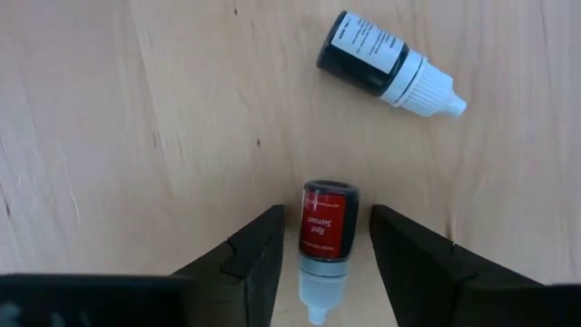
1. Distance of the fallen red-labelled dropper bottle at (327, 222) from the lens, in cm?
It's 8.7 centimeters away.
2. How far back from the lens is the point at (335, 171), in cm?
Close to 9.8 centimeters.
3. What distance is there between the point at (335, 171) and the fallen red-labelled dropper bottle at (327, 222), in cm?
Looks like 1.9 centimeters.
4. How much distance separates the camera from the point at (482, 254), in cm?
I'd say 9.8 centimeters.
5. What is the distance between the camera and the point at (504, 56), in cm?
About 9.3 centimeters from the camera.
